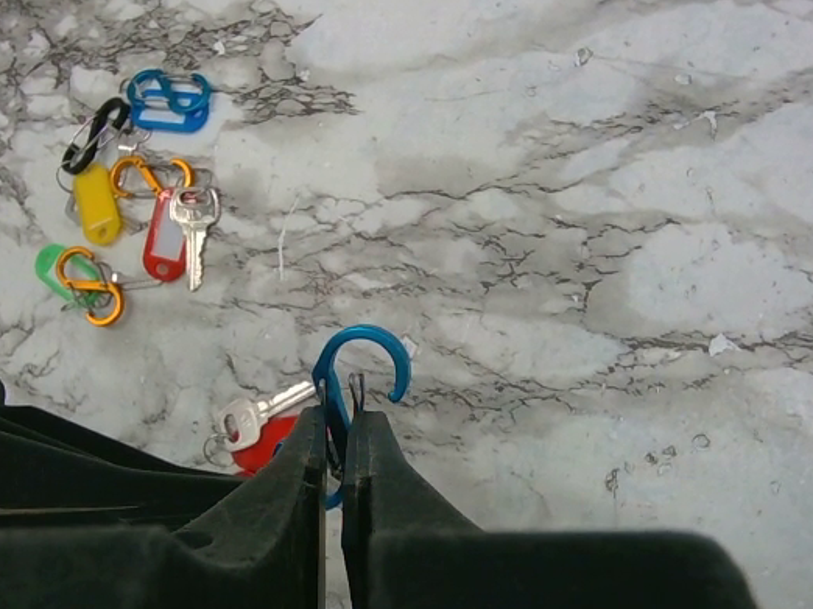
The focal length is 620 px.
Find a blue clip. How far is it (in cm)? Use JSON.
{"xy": [335, 416], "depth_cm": 13.6}
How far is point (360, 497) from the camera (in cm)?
9.0
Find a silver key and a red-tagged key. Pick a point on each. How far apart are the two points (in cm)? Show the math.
Silver key: at (193, 209), depth ~ 31.2 cm
Red-tagged key: at (167, 240), depth ~ 31.3 cm
Offset in the image plane ~ 2.1 cm
Depth offset = 31.3 - 31.2 = 0.1 cm
Straight-line distance = sqrt(offset in the image plane**2 + depth offset**2) = sqrt(2.1**2 + 0.1**2) = 2.1 cm
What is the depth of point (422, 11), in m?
0.286
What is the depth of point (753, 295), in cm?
23.0
